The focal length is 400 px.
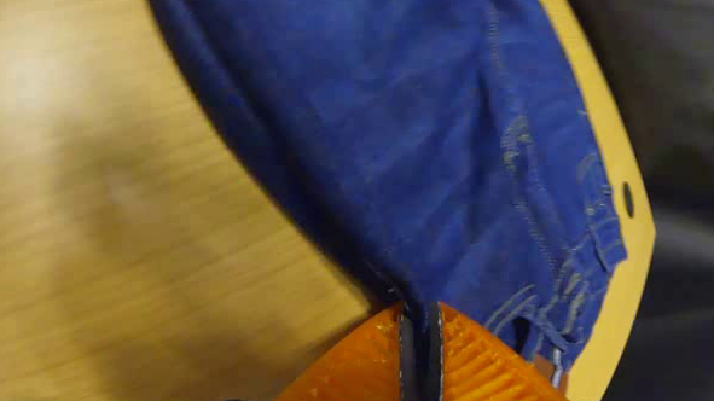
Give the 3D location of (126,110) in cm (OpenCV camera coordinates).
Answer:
(-7.7, -2.9, 10.6)

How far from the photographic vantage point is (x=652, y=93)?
1.444ft

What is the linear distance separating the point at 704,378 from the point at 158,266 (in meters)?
0.846

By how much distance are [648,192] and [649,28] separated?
33.1 centimetres

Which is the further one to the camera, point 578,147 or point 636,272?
point 636,272

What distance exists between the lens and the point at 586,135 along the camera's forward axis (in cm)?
31.2

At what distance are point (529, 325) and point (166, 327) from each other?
0.567 feet

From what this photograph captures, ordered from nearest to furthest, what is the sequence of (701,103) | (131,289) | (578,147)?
1. (131,289)
2. (578,147)
3. (701,103)

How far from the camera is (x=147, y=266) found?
0.345 ft

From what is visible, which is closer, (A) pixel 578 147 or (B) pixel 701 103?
(A) pixel 578 147

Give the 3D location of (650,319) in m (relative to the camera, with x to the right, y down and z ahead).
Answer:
(0.625, 0.337, 0.640)

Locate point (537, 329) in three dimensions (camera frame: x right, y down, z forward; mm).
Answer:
(95, 85, 188)

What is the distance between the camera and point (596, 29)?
45.7cm

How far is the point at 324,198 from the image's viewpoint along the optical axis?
13.8 cm

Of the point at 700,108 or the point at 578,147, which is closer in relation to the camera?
the point at 578,147

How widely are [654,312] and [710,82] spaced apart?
1.917 ft

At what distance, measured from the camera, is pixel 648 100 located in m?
0.453

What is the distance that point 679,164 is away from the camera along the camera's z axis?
18.45 inches

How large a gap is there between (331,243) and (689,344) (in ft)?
2.705

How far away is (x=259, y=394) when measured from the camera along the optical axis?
11.5cm

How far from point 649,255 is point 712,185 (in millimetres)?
184

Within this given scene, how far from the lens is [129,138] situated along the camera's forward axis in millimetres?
106

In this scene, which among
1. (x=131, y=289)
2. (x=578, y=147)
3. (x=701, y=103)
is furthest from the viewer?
(x=701, y=103)
